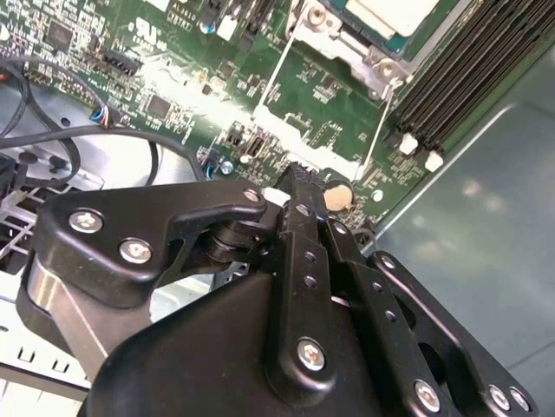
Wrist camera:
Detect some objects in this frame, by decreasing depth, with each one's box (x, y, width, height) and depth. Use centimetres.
1. black cable: [145, 141, 15, 45]; 21.7 cm
2. black cable: [24, 88, 58, 100]; 19.8 cm
3. green motherboard: [0, 0, 482, 227]; 19.1 cm
4. black cable: [0, 61, 29, 78]; 18.5 cm
5. black memory slot: [396, 0, 159, 149]; 17.5 cm

